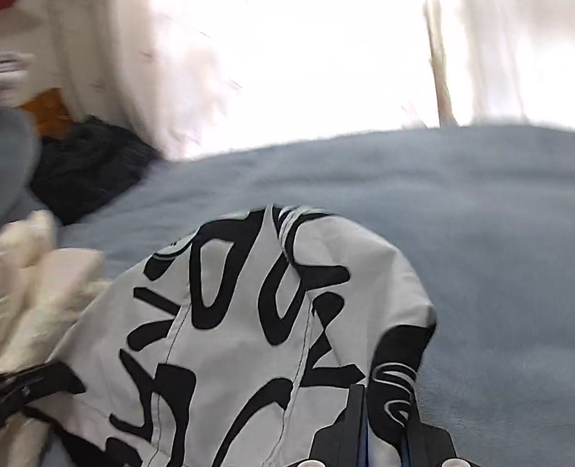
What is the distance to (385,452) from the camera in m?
0.079

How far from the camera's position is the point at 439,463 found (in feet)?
0.220

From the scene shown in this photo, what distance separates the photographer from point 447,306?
329 millimetres

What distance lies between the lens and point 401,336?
0.344ft

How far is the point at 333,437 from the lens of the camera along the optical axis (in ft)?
0.277

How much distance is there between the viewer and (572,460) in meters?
0.168

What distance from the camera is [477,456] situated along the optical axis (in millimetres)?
206

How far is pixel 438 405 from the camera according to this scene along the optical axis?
0.255m
